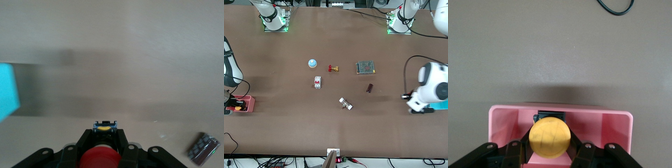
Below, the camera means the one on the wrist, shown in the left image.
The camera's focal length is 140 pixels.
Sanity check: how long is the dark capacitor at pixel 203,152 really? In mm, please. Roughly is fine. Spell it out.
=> sixty-four millimetres
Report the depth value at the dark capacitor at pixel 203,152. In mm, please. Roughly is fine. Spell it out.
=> two hundred sixty-seven millimetres
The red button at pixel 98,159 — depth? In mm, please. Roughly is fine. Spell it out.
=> one hundred seven millimetres
